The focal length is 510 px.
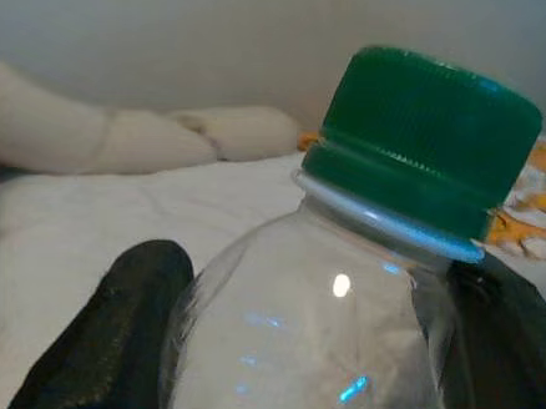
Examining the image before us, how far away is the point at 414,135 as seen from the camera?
6.9 centimetres

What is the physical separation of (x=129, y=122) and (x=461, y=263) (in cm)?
99.1

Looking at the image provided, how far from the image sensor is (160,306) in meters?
0.08

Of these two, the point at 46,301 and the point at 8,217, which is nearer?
the point at 46,301

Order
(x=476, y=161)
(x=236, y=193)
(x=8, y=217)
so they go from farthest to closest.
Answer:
(x=236, y=193) → (x=8, y=217) → (x=476, y=161)

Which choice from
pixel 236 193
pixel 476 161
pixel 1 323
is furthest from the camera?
pixel 236 193

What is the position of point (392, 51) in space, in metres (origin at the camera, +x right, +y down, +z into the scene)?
(0.016, -0.021, 0.070)

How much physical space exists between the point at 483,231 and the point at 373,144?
0.066 ft

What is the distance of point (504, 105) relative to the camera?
0.223 feet

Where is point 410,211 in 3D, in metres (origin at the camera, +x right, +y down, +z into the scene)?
(0.019, 0.001, 0.071)

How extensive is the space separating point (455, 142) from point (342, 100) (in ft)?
0.06

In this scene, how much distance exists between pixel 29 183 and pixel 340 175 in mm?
931

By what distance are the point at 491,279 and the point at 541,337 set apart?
1.3 cm

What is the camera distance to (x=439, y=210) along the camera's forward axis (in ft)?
0.23

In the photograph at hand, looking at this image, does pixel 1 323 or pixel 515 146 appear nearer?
pixel 515 146

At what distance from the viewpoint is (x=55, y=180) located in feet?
3.01

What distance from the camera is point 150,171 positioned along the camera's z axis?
100.5 centimetres

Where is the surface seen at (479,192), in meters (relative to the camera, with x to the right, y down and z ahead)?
(0.028, -0.001, 0.070)

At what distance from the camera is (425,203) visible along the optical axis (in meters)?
0.07

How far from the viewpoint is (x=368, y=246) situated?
0.08 metres

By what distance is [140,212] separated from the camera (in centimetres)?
82.3

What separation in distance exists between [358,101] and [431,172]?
0.01 meters

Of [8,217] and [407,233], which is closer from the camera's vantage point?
[407,233]
